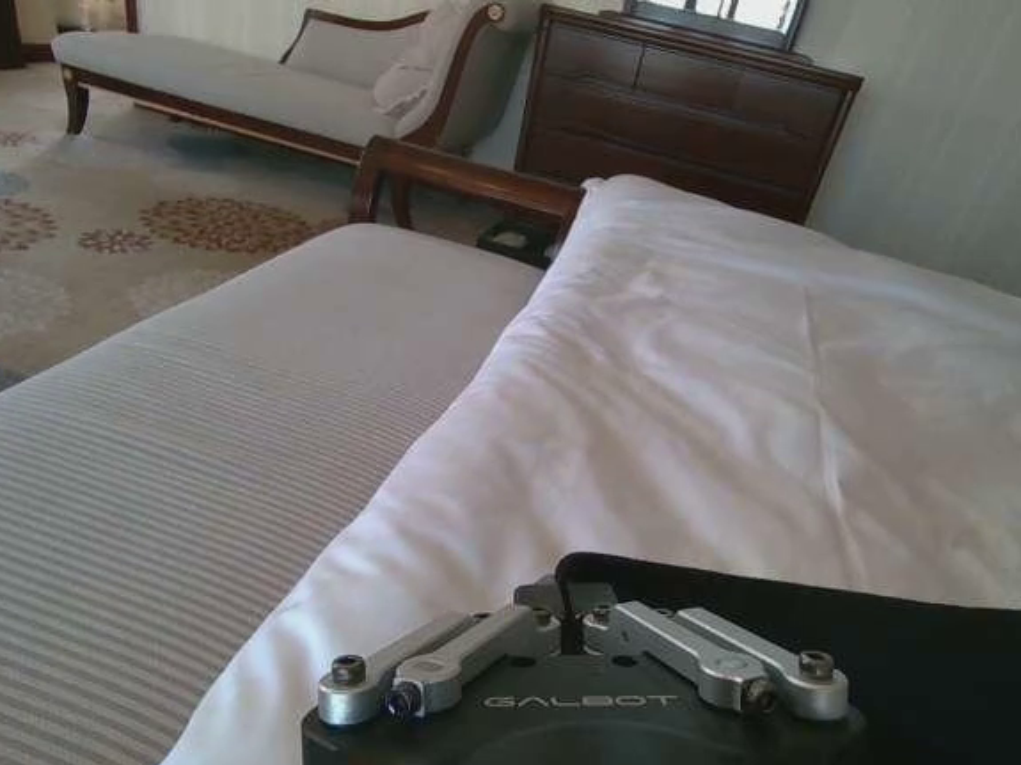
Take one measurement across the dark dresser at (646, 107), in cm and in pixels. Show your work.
Actual size ~ 112.6 cm
Edge pixels: (530, 87), (835, 141)
Size in the image = sqrt((835 - 530)**2 + (141 - 87)**2) = 310 px
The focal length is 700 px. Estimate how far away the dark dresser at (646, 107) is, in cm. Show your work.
Distance from the camera = focal length * actual size / size in the image = 700 * 112.6 / 310 = 254.3 cm
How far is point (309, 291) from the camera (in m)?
1.06
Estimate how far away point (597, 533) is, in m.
0.43
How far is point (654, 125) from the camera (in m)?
2.59
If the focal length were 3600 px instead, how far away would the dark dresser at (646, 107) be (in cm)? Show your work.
Distance from the camera = focal length * actual size / size in the image = 3600 * 112.6 / 310 = 1307.6 cm
